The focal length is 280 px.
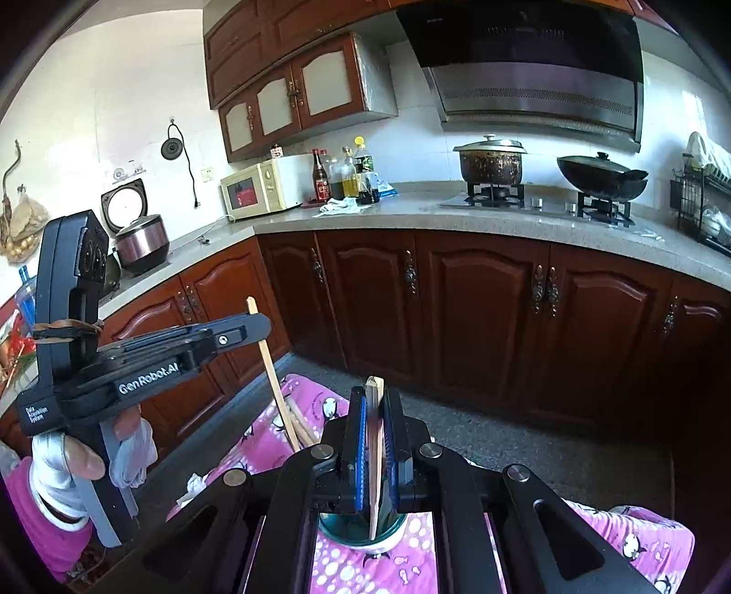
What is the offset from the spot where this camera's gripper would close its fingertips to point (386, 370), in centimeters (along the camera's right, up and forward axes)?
(7.7, -16.2, 108.8)

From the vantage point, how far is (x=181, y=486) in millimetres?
903

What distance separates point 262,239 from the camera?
1202 mm

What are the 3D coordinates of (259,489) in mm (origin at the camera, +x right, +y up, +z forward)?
(-32, -48, 68)

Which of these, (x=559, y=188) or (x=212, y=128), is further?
(x=212, y=128)

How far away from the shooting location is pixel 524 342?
782 mm

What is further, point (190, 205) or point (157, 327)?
point (190, 205)

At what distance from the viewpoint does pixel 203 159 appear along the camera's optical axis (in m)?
1.288

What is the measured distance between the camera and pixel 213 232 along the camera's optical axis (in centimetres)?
128.4

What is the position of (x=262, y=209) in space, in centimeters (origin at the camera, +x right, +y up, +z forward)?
(-55.9, 61.5, 133.4)

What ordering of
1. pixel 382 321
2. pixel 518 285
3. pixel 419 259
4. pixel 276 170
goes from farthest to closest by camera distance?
pixel 276 170
pixel 382 321
pixel 419 259
pixel 518 285

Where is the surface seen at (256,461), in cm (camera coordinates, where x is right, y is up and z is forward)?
(-21.1, -25.7, 45.7)

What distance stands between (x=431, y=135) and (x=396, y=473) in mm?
1377

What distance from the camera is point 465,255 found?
29.60 inches

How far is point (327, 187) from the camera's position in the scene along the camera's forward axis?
1.197m

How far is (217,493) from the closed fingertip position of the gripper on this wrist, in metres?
0.083

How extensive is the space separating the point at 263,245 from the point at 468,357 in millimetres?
1009

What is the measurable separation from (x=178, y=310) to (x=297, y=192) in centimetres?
83.6

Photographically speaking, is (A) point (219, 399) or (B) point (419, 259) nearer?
(B) point (419, 259)

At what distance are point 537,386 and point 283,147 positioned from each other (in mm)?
1882

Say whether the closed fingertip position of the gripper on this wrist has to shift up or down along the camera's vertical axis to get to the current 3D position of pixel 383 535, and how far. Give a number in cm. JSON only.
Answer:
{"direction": "down", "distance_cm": 19.0}

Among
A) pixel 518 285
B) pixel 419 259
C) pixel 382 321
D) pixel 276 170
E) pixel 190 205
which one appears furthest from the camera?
pixel 190 205

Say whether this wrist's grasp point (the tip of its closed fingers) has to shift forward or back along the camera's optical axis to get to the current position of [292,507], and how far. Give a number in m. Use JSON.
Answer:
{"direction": "back", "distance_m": 0.072}

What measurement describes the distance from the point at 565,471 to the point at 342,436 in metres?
1.091

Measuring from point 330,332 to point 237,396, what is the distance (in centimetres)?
60.5

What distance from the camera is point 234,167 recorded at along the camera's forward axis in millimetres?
1488

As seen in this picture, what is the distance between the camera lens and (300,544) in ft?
0.156
